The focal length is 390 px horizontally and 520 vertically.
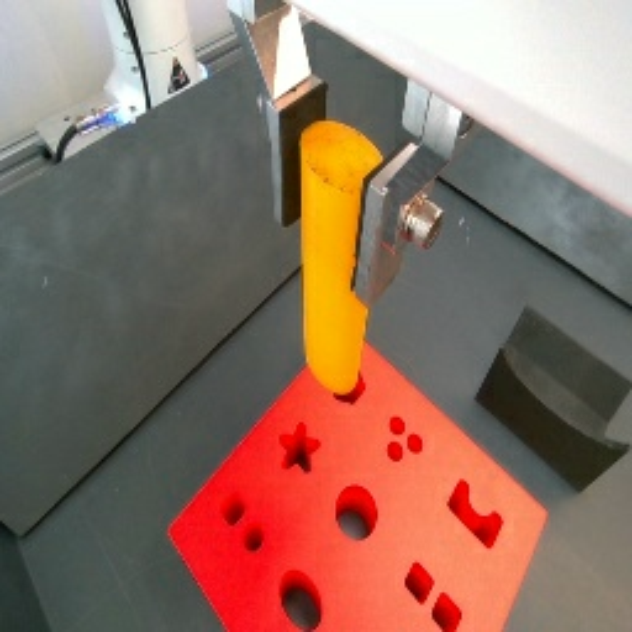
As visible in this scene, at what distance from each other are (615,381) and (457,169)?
316mm

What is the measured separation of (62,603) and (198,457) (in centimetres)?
14.3

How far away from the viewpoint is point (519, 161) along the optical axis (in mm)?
537

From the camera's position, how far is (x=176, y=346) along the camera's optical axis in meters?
0.43

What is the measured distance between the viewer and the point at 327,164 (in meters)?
0.14

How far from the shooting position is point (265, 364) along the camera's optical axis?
0.46 metres

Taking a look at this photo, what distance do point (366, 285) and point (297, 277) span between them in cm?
38.8

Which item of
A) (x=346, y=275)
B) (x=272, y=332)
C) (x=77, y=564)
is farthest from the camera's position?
(x=272, y=332)

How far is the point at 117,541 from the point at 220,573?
124 mm

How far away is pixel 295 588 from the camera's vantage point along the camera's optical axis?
0.33 metres

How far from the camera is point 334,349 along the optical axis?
18.5 centimetres

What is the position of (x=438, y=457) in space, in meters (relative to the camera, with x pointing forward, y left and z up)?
(0.349, -0.117, -0.095)

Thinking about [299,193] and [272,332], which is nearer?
[299,193]

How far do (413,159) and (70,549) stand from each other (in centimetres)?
40.0

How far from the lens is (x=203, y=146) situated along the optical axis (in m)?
0.43

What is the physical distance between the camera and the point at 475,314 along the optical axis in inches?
19.39

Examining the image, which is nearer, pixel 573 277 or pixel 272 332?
pixel 272 332

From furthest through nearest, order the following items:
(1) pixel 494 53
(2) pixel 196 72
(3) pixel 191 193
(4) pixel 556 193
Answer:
(2) pixel 196 72, (4) pixel 556 193, (3) pixel 191 193, (1) pixel 494 53

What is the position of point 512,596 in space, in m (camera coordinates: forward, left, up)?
(0.296, -0.158, -0.161)

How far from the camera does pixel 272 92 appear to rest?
5.32 inches

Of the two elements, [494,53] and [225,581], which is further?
[225,581]

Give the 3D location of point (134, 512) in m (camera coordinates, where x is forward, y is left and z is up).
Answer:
(0.373, 0.169, -0.141)

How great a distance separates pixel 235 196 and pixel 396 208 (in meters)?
0.37
